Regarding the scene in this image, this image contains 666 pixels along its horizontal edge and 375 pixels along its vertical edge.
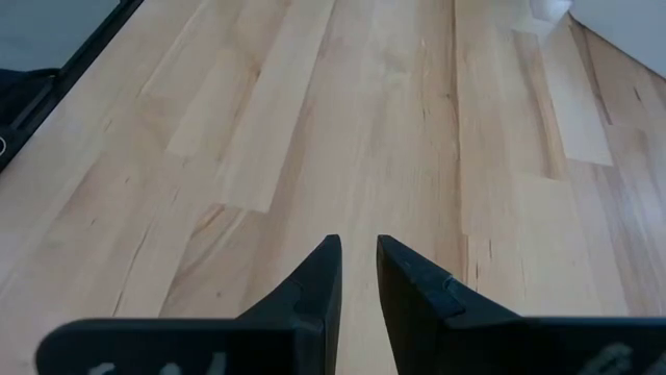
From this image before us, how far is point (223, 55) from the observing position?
318mm

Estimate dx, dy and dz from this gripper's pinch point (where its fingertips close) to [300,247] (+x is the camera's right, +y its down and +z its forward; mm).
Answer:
(-31, 20, 117)

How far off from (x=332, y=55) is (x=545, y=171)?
21.8 centimetres

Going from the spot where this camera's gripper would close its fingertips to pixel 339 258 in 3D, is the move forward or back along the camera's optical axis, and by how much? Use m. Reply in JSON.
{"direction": "back", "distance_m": 0.023}

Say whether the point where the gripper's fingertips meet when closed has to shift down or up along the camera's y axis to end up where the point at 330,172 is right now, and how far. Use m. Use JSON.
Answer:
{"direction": "up", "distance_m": 0.032}

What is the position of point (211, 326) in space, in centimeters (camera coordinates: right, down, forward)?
(-1.2, 1.4, 3.4)

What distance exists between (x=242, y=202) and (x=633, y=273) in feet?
0.93

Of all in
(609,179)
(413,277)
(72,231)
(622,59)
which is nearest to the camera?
(413,277)

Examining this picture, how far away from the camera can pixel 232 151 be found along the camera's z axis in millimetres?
262

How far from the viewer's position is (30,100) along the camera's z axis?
10.44 inches

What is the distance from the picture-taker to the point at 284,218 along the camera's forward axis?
23.7 centimetres

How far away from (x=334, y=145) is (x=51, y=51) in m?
0.27

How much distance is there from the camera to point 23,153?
0.25 metres

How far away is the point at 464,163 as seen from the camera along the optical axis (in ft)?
0.90

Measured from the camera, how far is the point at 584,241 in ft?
0.81

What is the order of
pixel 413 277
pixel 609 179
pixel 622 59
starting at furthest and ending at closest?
pixel 622 59 > pixel 609 179 > pixel 413 277

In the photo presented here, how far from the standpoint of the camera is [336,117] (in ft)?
0.95

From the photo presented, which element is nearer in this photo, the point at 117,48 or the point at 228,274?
the point at 228,274

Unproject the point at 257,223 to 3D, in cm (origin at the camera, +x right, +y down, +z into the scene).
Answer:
(-5.1, 2.3, 23.3)

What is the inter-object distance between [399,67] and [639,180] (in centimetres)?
22.8

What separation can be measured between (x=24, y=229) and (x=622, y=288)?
40.5 cm

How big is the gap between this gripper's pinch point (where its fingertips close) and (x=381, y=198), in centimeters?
14.5

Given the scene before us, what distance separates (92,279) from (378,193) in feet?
0.65

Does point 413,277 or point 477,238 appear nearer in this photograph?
point 413,277

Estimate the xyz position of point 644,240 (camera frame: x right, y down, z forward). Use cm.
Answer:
(23.6, 3.8, 25.0)

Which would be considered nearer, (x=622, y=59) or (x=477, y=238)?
(x=477, y=238)

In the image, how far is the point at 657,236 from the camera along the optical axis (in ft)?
0.83
